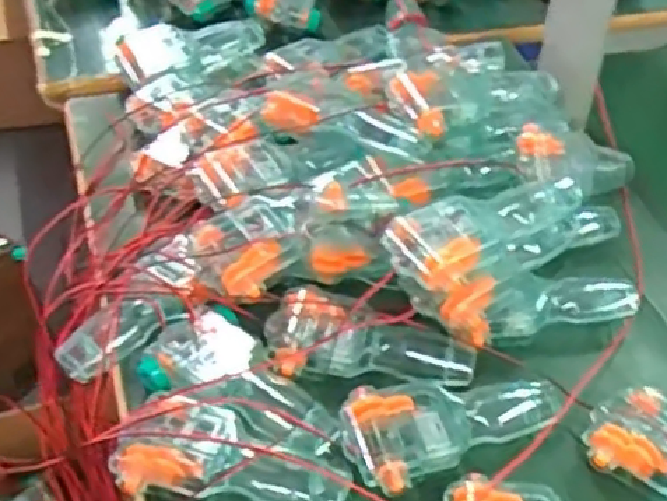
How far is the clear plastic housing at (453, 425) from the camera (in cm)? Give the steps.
Endpoints: (339, 419), (561, 403)
Real size ≈ 12.6 cm
Apparent size = sqrt((561 - 339)^2 + (419 - 403)^2) = 223 px
Focal length ≈ 830 px
Distance = focal length * real size / apparent size = 830 * 12.6 / 223 = 46.9 cm
